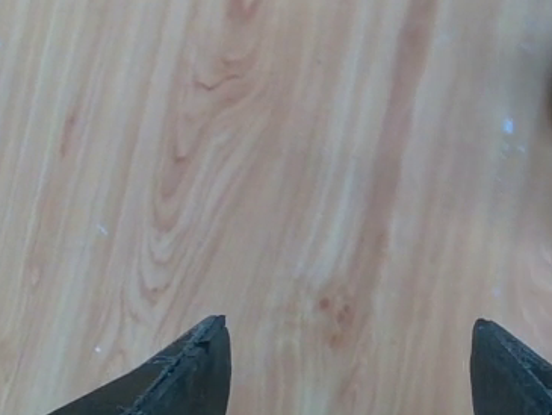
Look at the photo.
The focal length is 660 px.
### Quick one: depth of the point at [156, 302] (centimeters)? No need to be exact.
Roughly 35 centimeters from the viewpoint.

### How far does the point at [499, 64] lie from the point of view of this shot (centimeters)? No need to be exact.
Somewhere near 31 centimeters.

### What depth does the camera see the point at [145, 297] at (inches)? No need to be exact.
Depth: 14 inches.

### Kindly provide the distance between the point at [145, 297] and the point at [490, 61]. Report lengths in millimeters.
It's about 213 millimeters.

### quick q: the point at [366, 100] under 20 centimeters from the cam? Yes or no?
No

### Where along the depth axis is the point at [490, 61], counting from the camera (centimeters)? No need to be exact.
Around 31 centimeters.

